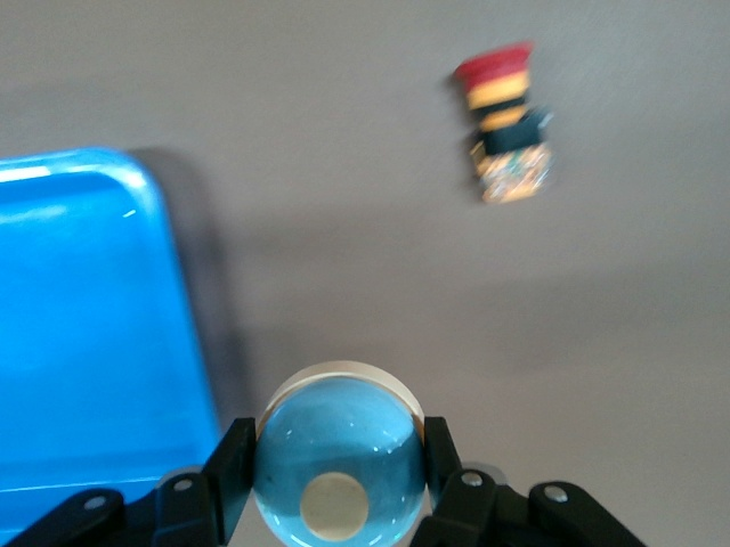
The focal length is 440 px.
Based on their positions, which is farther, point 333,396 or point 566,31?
point 566,31

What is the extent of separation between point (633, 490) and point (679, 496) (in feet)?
0.107

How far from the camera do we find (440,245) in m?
0.280

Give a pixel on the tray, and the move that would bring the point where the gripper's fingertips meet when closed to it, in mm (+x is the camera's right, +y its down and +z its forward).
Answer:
[80, 331], offset (-188, -21, 139)

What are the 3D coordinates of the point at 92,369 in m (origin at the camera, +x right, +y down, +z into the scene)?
(-0.195, 0.067, 0.310)

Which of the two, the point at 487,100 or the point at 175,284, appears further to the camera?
the point at 175,284

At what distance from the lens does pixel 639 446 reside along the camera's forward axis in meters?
0.310

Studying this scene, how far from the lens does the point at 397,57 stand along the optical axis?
0.833 ft

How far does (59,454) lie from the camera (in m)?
0.329

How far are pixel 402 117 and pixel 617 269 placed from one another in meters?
0.166

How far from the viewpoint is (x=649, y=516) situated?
0.324 m

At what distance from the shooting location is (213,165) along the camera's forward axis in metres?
0.274

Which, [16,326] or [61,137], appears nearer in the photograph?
[61,137]

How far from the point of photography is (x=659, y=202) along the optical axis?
10.54 inches

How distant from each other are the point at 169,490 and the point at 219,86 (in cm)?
23.0

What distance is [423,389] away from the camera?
0.306 meters

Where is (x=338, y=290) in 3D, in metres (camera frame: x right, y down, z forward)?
(-0.019, 0.010, 0.291)

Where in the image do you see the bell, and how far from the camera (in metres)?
(340, 438), 0.131 metres

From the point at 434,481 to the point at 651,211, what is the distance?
23.3cm
